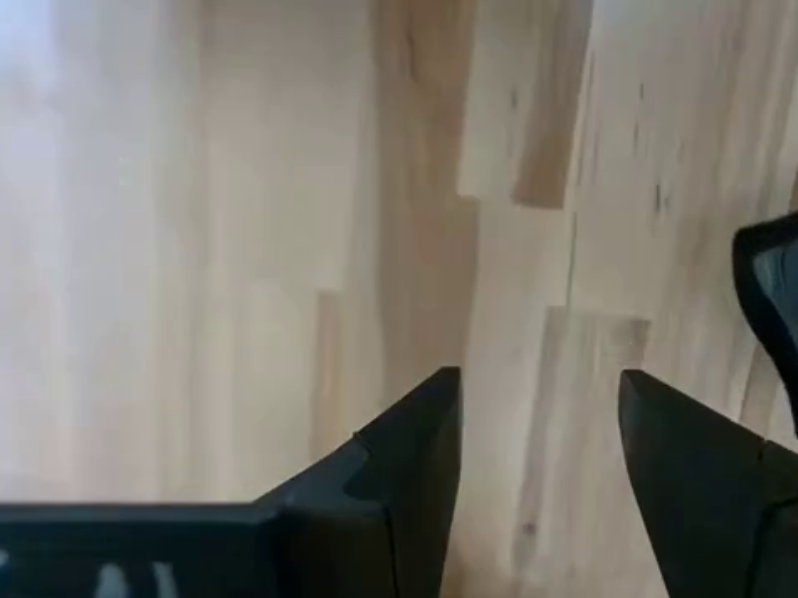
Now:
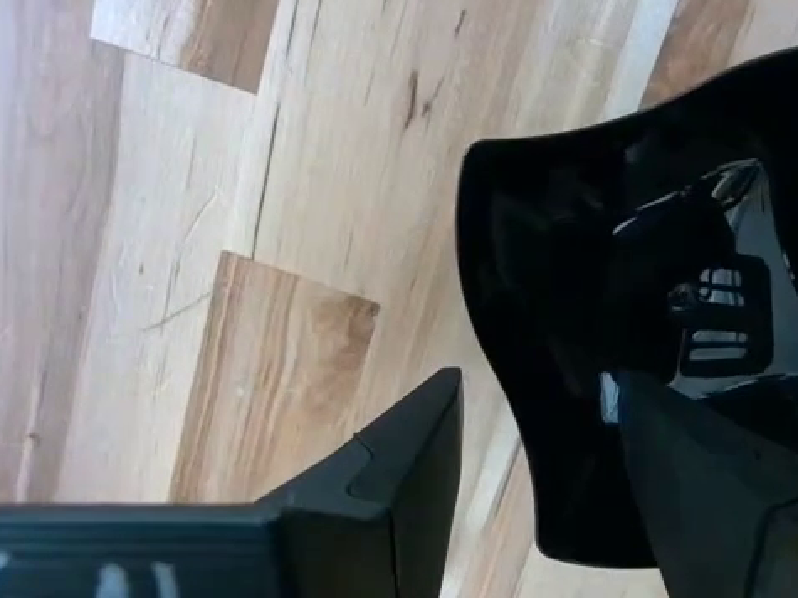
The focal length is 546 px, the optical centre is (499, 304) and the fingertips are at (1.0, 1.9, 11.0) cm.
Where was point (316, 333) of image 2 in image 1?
[613, 345]
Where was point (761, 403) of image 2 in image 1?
out of view
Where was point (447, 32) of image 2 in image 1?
[674, 158]
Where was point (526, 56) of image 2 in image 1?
[724, 162]
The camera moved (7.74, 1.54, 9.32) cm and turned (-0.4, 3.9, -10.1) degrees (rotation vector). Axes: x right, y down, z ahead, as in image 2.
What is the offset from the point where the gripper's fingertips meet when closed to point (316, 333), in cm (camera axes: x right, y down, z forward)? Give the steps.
In image 1: (613, 345)
Lens distortion: small
Without the rotation = (613, 345) rotated by (0.4, -3.9, 10.1) degrees = (566, 357)
Disparity in x = 566 − 316 = 250 px
Pixels from centre = 566 − 499 = 67 px
Depth = (focal length × move right − pixels from centre × move ahead) ÷ disparity = (546 × 7.74 − 67 × 9.32) ÷ 250 = (4226.04 − 624.44) ÷ 250 = 3601.6 ÷ 250 = 14.4 cm
Right of the camera = (x − centre x) × depth ÷ focal length = (316 − 499) × 14.4 ÷ 546 = -4.8 cm
Down from the camera = (y − centre y) × depth ÷ focal length = (333 − 304) × 14.4 ÷ 546 = 0.8 cm
From the fingertips = (right, down, depth) − fingertips = (-4.8, 0.8, 14.4) − (1.0, 1.9, 11.0) = (-5.8, -1.1, 3.4) cm
Would closing now pinch that exact spot? no
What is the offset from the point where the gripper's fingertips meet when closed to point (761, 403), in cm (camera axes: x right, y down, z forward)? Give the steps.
In image 1: out of view, so can't triangulate
Estimated depth ≈ 12.9 cm
Right of the camera = (x − centre x) × depth ÷ focal length = (761 − 499) × 12.9 ÷ 546 = 6.2 cm
Down from the camera = (y − centre y) × depth ÷ focal length = (403 − 304) × 12.9 ÷ 546 = 2.3 cm
From the fingertips = (right, down, depth) − fingertips = (6.2, 2.3, 12.9) − (1.0, 1.9, 11.0) = (5.2, 0.4, 1.9) cm
Would closing now pinch that exact spot? no
